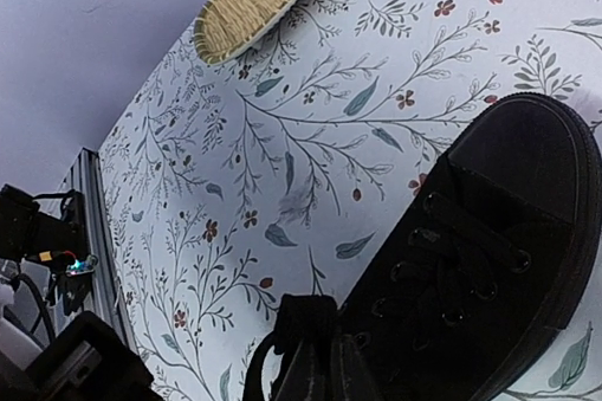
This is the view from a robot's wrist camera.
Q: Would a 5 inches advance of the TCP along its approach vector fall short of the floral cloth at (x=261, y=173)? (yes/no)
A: yes
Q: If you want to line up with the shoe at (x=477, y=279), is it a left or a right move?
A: right
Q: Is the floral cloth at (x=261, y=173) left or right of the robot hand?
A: left
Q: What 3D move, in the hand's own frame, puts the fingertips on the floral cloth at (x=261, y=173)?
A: 1.8 inches left, 2.5 inches down and 8.2 inches forward
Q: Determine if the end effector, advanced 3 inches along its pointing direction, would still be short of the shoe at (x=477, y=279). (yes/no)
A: no
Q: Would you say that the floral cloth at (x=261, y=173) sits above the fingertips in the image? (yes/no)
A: yes
